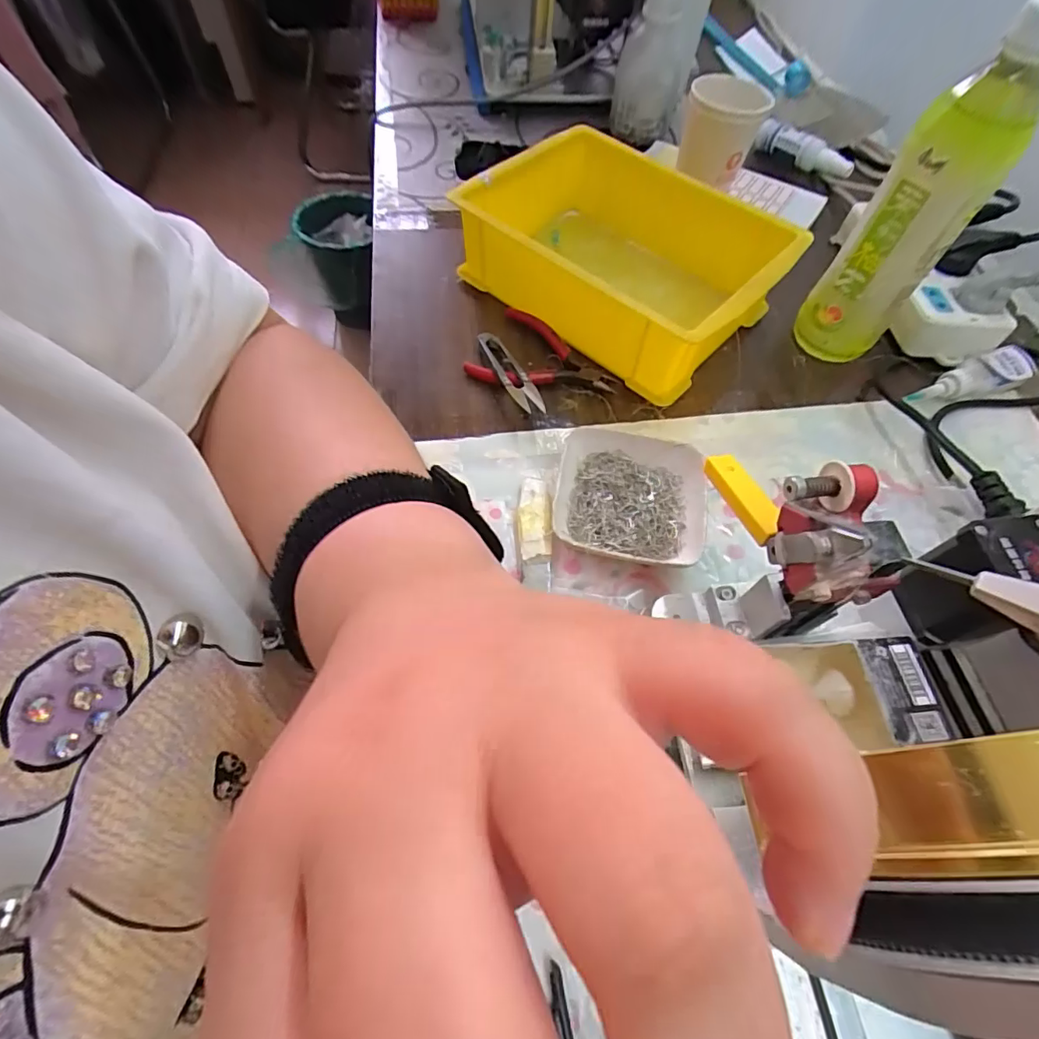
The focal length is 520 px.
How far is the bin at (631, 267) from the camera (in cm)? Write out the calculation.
Edge pixels: (498, 164), (750, 327)
Physical size ≈ 25.7 cm
Size in the image = sqrt((750 - 498)^2 + (327 - 164)^2) = 300 px
Distance from the camera = focal length * physical size / size in the image = 520 * 25.7 / 300 = 44.5 cm
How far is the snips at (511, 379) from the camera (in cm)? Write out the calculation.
Edge pixels: (479, 334), (545, 415)
Physical size ≈ 8.1 cm
Size in the image = sqrt((545 - 479)^2 + (415 - 334)^2) = 104 px
Distance from the camera = focal length * physical size / size in the image = 520 * 8.1 / 104 = 40.5 cm
